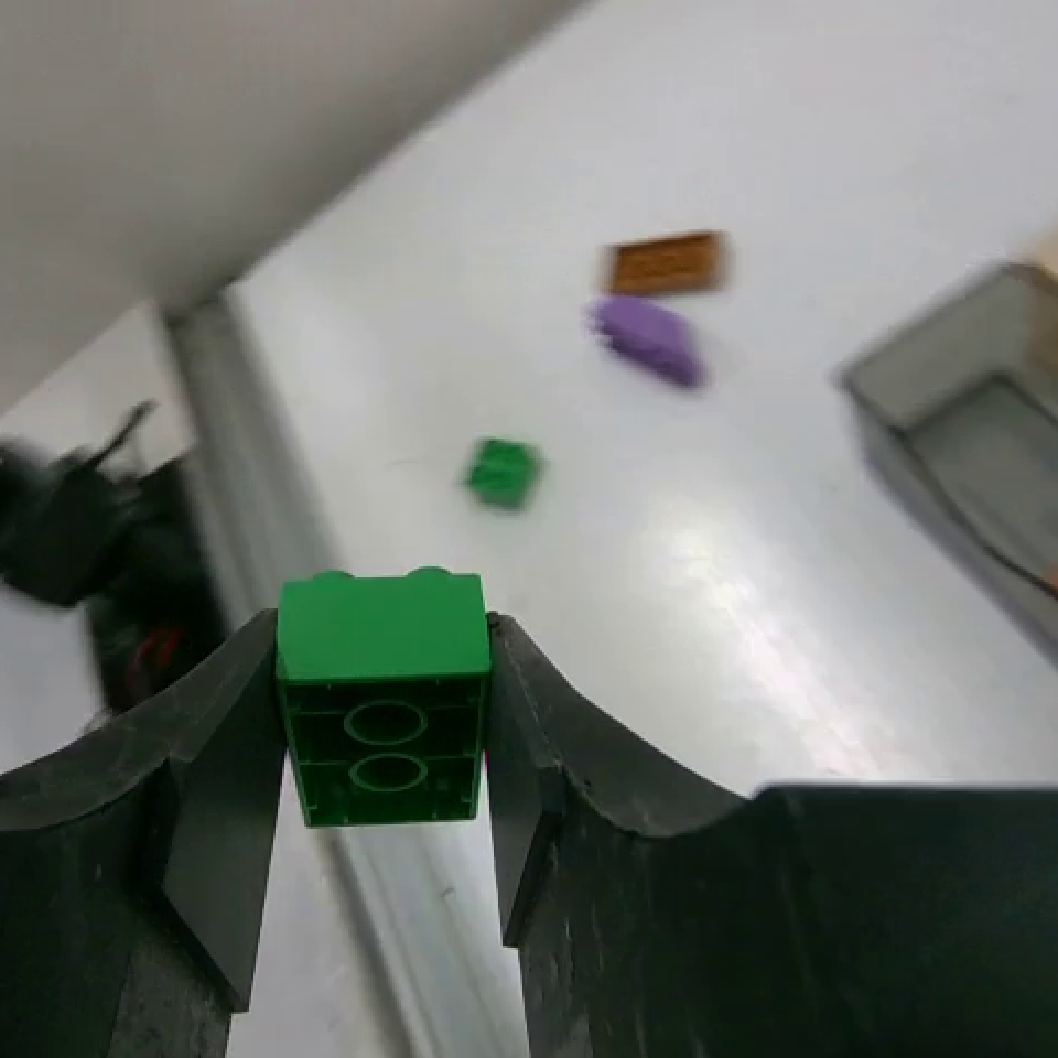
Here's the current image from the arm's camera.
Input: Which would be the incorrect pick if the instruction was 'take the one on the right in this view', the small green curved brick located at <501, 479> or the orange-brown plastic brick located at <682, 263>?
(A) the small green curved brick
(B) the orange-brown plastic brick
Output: (A) the small green curved brick
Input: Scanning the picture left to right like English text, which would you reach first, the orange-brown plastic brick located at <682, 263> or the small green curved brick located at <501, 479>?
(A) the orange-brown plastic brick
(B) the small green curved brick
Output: (B) the small green curved brick
